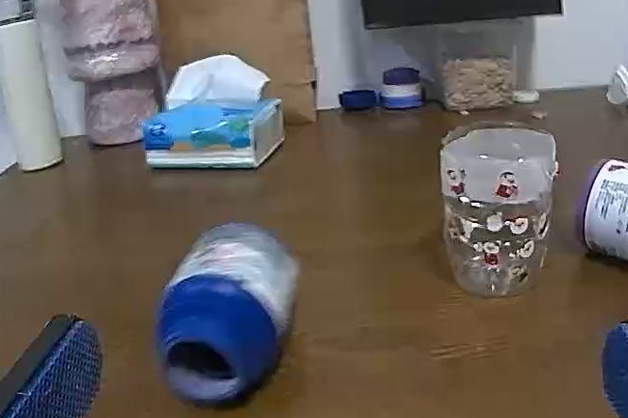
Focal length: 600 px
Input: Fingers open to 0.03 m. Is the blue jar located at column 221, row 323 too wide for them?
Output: Yes
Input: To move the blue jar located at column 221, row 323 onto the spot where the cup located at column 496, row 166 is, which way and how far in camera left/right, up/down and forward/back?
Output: 0.134 m to the right; 0.067 m up; 0.061 m forward
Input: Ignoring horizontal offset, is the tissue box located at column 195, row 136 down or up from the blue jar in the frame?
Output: Up
